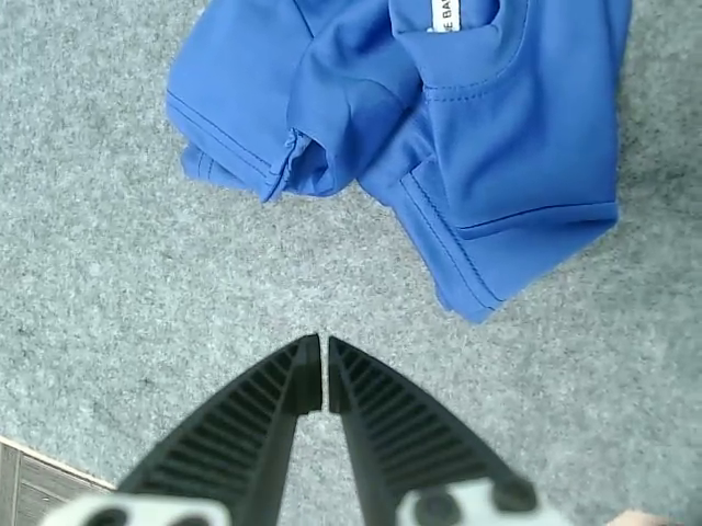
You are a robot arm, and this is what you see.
(1) What depth would a depth sensor at the camera report for the blue shirt seen at (439, 143) (millimeters)?
Solution: 189 millimeters
(2) What depth would a depth sensor at the camera report for the spot at pixel (19, 493) (millimeters)?
Solution: 1227 millimeters
(3) What depth would a depth sensor at the camera report for the spot at pixel (303, 385) (millimeters)?
Solution: 120 millimeters
(4) What depth would a depth sensor at the camera report for the spot at pixel (671, 395) (millimeters)?
Solution: 220 millimeters
